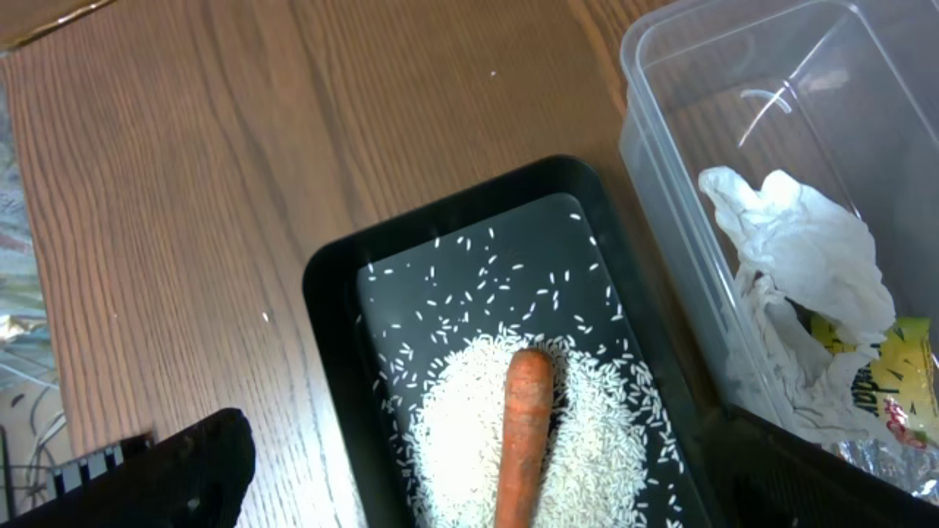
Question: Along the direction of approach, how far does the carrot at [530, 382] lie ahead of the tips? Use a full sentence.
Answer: The along-axis distance from the fingertips to the carrot works out to 13.9 centimeters.

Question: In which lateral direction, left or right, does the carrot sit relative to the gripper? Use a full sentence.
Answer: To bring the tool in line with the carrot, nudge it right.

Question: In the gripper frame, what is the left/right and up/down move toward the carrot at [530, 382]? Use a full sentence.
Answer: The in-plane displacement from the gripper axis to the carrot at [530, 382] amounts to 3.2 centimeters right and 10.3 centimeters down.

